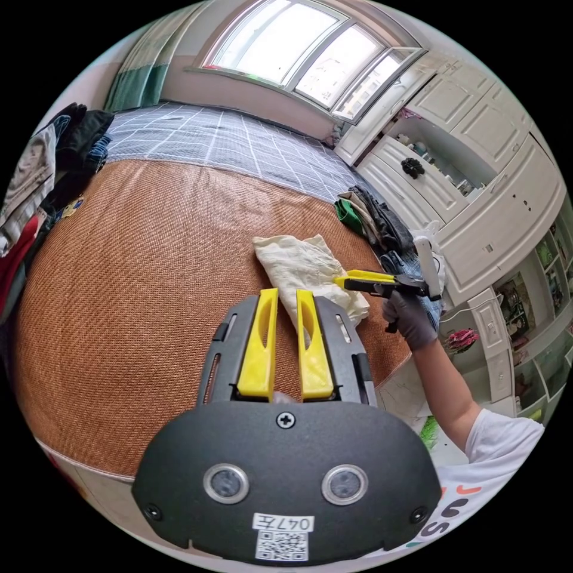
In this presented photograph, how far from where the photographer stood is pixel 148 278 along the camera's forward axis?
0.417 meters

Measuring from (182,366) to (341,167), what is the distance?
3.794 m

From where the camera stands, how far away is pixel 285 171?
4.511ft

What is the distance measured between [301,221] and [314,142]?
11.949 ft

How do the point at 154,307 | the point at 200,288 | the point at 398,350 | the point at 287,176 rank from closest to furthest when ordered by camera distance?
the point at 154,307, the point at 200,288, the point at 398,350, the point at 287,176

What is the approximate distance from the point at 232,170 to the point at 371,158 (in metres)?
3.152

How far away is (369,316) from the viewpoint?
882mm

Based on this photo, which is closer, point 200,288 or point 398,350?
point 200,288

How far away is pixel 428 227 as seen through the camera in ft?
6.206

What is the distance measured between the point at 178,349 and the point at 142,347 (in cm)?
10.0

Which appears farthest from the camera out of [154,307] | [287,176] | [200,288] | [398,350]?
[287,176]

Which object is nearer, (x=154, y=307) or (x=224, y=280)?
(x=154, y=307)

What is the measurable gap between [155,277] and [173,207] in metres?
0.376

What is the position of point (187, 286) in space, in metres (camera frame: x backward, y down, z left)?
(-0.482, -0.018, 0.323)

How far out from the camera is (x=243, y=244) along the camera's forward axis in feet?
2.281

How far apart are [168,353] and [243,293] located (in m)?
0.312

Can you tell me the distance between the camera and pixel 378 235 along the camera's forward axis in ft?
4.358

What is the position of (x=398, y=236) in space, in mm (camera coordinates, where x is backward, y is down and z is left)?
(-1251, -491, -954)

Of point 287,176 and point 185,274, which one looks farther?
point 287,176

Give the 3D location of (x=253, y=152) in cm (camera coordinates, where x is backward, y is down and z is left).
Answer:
(-132.6, -139.6, 35.3)

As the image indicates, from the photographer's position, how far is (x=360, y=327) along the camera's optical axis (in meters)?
0.803

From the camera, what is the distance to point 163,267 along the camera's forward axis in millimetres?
461

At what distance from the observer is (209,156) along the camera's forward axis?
91.4 cm
